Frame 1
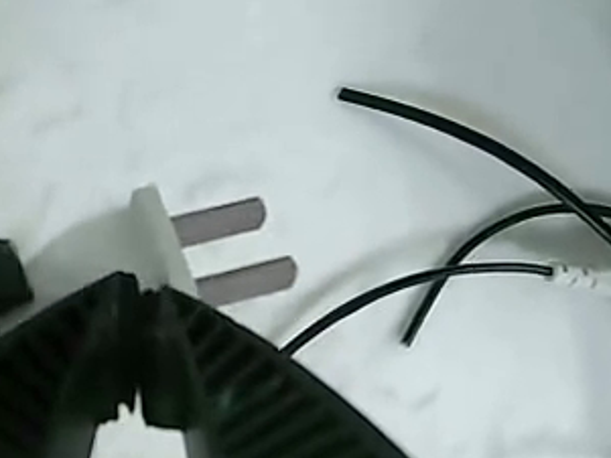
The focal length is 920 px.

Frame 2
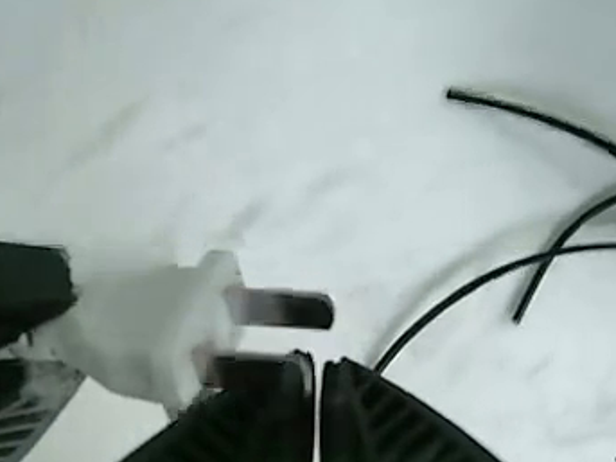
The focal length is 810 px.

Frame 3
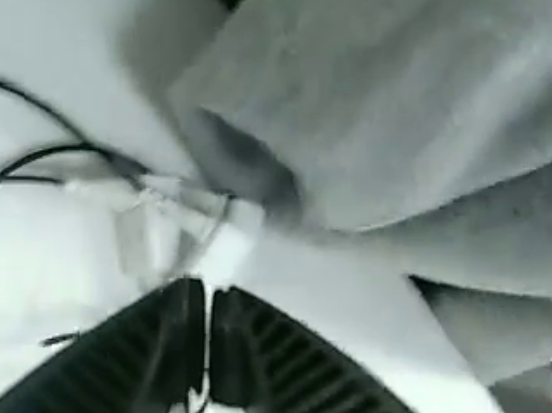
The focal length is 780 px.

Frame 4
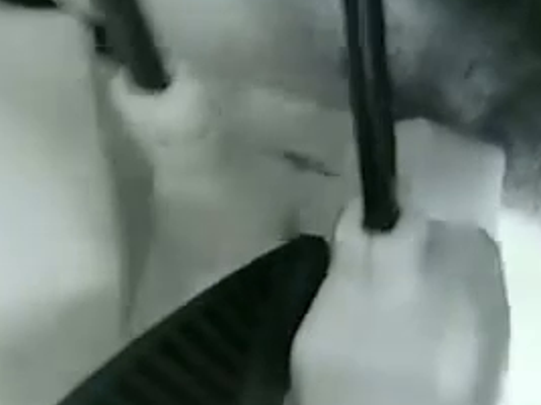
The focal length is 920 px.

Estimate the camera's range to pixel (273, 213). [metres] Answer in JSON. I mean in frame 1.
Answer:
{"answer_m": 0.319}
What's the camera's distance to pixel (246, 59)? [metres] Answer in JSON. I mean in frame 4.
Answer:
{"answer_m": 0.162}
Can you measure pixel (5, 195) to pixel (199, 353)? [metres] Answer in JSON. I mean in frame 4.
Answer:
{"answer_m": 0.046}
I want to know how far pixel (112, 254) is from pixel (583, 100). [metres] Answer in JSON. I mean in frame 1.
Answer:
{"answer_m": 0.184}
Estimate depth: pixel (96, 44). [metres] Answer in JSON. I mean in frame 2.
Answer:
{"answer_m": 0.312}
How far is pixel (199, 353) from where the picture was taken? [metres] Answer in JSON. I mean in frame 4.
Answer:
{"answer_m": 0.110}
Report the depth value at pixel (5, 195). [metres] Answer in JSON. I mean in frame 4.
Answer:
{"answer_m": 0.139}
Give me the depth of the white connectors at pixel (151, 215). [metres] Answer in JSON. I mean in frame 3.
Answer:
{"answer_m": 0.388}
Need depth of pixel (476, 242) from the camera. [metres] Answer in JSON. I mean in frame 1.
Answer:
{"answer_m": 0.332}
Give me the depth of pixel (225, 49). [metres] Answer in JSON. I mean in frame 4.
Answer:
{"answer_m": 0.161}
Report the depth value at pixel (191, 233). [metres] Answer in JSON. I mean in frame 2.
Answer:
{"answer_m": 0.304}
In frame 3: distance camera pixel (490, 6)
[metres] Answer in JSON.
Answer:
{"answer_m": 0.292}
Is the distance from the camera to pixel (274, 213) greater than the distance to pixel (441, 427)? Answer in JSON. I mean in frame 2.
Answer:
{"answer": true}
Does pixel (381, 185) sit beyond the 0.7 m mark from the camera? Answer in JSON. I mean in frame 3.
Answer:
{"answer": false}
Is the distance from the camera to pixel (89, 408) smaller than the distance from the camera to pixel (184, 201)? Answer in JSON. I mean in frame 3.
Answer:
{"answer": true}
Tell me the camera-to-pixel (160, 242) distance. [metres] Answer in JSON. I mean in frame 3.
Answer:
{"answer_m": 0.387}
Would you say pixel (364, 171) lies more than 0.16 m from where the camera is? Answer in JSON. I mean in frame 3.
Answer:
{"answer": true}
